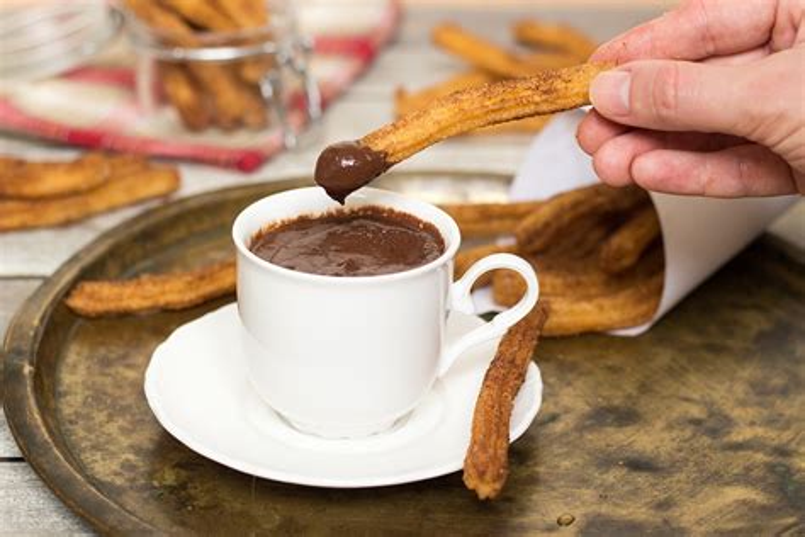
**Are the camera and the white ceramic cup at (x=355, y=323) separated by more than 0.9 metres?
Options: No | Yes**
No

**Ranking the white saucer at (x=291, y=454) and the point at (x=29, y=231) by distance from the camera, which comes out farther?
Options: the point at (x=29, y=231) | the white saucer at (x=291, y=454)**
the point at (x=29, y=231)

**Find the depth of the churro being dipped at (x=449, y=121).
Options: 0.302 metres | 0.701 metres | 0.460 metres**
0.701 metres

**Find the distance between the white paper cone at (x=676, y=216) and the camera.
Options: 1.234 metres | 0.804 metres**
0.804 metres

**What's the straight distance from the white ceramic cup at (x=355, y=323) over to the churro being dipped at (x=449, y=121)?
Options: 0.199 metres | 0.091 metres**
0.091 metres

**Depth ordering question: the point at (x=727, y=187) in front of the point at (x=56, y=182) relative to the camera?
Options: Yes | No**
Yes

